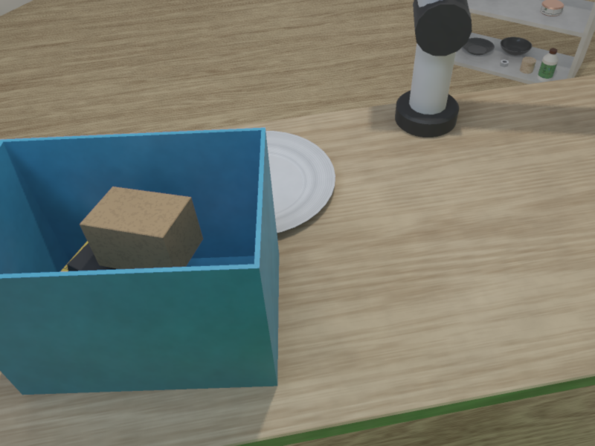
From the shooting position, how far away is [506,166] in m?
0.864

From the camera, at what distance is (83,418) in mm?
607

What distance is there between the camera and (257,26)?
279.0 centimetres

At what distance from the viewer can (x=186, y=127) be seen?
221.5 centimetres

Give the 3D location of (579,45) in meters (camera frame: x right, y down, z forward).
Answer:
(1.106, -0.695, 2.105)

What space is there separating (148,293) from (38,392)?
25.3 cm

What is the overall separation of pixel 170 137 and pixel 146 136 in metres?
0.026

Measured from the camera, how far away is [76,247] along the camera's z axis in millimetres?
738

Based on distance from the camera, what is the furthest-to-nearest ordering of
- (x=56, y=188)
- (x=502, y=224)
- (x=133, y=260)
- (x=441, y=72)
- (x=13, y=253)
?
(x=441, y=72) > (x=502, y=224) > (x=56, y=188) > (x=13, y=253) > (x=133, y=260)

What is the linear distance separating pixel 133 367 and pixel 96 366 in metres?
0.040

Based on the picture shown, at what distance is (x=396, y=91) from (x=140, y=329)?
2007 mm

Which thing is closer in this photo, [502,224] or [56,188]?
[56,188]

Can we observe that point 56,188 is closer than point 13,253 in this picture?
No

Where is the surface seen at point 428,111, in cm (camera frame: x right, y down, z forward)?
(22.1, -18.8, 90.8)

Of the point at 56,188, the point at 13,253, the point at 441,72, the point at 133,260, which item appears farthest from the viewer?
the point at 441,72

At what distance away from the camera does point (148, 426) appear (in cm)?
59.7

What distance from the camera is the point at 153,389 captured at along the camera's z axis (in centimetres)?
62.5

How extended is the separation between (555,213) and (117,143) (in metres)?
0.615

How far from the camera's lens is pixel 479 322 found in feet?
2.196

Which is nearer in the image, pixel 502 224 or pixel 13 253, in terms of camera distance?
pixel 13 253

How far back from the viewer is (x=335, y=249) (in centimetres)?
76.1

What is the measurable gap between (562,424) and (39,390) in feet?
3.970

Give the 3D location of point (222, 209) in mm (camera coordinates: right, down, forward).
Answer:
(-97, -17, 688)
